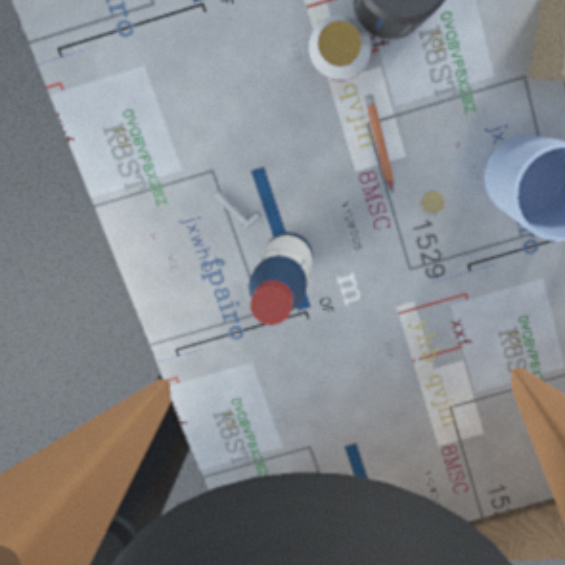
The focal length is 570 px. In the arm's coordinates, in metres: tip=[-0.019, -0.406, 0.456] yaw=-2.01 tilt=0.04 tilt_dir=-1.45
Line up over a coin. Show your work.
Coin: at (433, 202)
Spot straight below the gripper: (344, 176)
Gap right in the picture ~ 0.082 m
Gap up in the picture ~ -0.027 m
Picture right, in the arm's axes = (cos(yaw), sin(yaw)) = (cos(-2.01), sin(-2.01)) = (-0.425, -0.905)
Picture up, in the arm's axes = (-sin(yaw), cos(yaw)) = (0.905, -0.425)
Move = gap right * picture right + gap up * picture up = 0.082 * (-0.425, -0.905) + (-0.027) * (0.905, -0.425) = (-0.059, -0.063) m
Target = tip + move = (-0.019, -0.406) + (-0.059, -0.063) = (-0.078, -0.469) m
Length of the move = sqrt((-0.059)**2 + (-0.063)**2) = 0.086 m
Lined up before moving (within 0.02 m)? 0.086 >= 0.02, so no
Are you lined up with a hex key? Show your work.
Hex key: at (238, 213)
Spot straight below the gripper: (344, 176)
Gap right in the picture ~ -0.098 m
Gap up in the picture ~ -0.028 m
Picture right, in the arm's axes = (cos(yaw), sin(yaw)) = (cos(-2.01), sin(-2.01)) = (-0.425, -0.905)
Picture up, in the arm's axes = (-sin(yaw), cos(yaw)) = (0.905, -0.425)
Move = gap right * picture right + gap up * picture up = -0.098 * (-0.425, -0.905) + (-0.028) * (0.905, -0.425) = (0.016, 0.101) m
Target = tip + move = (-0.019, -0.406) + (0.016, 0.101) = (-0.003, -0.305) m
Length of the move = sqrt(0.016**2 + 0.101**2) = 0.102 m
Lined up (within 0.02 m)? 0.102 >= 0.02, so no
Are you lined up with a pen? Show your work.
Pen: at (380, 140)
Spot straight below the gripper: (344, 176)
Gap right in the picture ~ 0.034 m
Gap up in the picture ~ 0.034 m
Picture right, in the arm's axes = (cos(yaw), sin(yaw)) = (cos(-2.01), sin(-2.01)) = (-0.425, -0.905)
Picture up, in the arm's axes = (-sin(yaw), cos(yaw)) = (0.905, -0.425)
Move = gap right * picture right + gap up * picture up = 0.034 * (-0.425, -0.905) + 0.034 * (0.905, -0.425) = (0.016, -0.045) m
Target = tip + move = (-0.019, -0.406) + (0.016, -0.045) = (-0.003, -0.451) m
Length of the move = sqrt(0.016**2 + (-0.045)**2) = 0.048 m
Lined up (within 0.02 m)? 0.048 >= 0.02, so no
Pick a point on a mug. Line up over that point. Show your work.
Mug: at (552, 186)
Spot straight below the gripper: (344, 176)
Gap right in the picture ~ 0.193 m
Gap up in the picture ~ -0.016 m
Picture right, in the arm's axes = (cos(yaw), sin(yaw)) = (cos(-2.01), sin(-2.01)) = (-0.425, -0.905)
Picture up, in the arm's axes = (-sin(yaw), cos(yaw)) = (0.905, -0.425)
Move = gap right * picture right + gap up * picture up = 0.193 * (-0.425, -0.905) + (-0.016) * (0.905, -0.425) = (-0.097, -0.168) m
Target = tip + move = (-0.019, -0.406) + (-0.097, -0.168) = (-0.116, -0.574) m
Length of the move = sqrt((-0.097)**2 + (-0.168)**2) = 0.194 m
Lined up before moving (within 0.02 m)? 0.194 >= 0.02, so no
